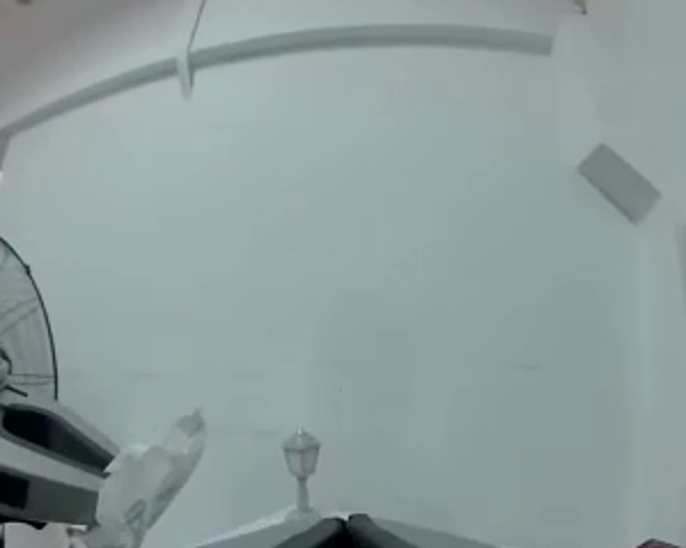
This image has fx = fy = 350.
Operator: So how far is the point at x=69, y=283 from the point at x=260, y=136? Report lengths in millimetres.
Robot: 897 millimetres
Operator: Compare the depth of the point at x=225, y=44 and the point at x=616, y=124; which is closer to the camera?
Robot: the point at x=616, y=124
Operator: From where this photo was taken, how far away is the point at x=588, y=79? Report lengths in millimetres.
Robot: 992 millimetres
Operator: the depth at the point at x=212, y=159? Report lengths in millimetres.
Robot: 1177 millimetres
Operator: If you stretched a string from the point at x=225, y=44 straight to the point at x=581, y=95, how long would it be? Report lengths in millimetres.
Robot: 1302 millimetres
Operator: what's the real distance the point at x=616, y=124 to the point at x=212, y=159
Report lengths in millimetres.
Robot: 1314 millimetres
